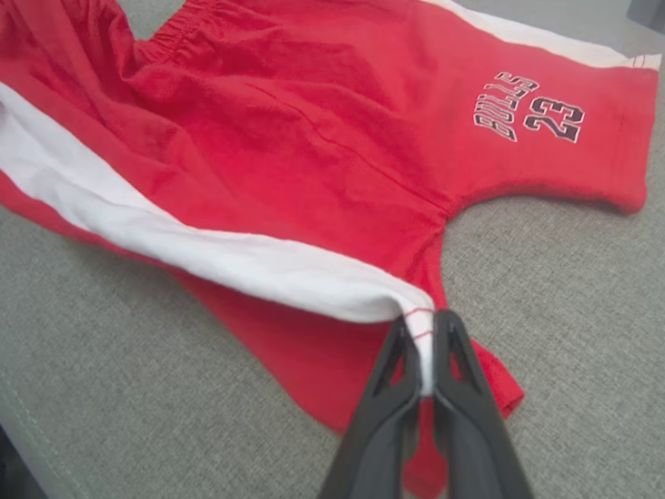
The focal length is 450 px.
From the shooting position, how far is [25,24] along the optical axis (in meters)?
0.226

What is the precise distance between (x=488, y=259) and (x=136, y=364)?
0.164 meters

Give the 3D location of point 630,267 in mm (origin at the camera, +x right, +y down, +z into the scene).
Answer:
(142, 7, 192)

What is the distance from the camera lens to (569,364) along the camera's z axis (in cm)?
16.9

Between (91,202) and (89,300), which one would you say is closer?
(91,202)

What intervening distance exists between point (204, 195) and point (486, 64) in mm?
183

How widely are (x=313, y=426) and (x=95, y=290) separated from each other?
0.419 ft

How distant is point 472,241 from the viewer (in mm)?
212

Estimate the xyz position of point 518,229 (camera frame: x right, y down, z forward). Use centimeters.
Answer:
(9.2, -1.1, 21.3)

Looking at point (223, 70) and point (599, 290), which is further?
point (223, 70)

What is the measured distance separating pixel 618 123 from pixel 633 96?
1.14 inches

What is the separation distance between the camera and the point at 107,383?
20.5 centimetres

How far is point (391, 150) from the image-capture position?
8.72 inches

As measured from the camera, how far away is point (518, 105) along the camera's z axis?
0.248 metres

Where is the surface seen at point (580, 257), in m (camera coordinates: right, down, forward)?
(0.119, 0.003, 0.199)

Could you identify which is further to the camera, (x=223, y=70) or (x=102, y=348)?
(x=223, y=70)

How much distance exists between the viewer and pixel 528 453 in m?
0.154

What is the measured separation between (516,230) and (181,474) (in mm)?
180

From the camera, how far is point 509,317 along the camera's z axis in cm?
18.6

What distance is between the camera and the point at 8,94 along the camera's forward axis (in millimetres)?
211

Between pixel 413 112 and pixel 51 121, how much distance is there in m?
0.158
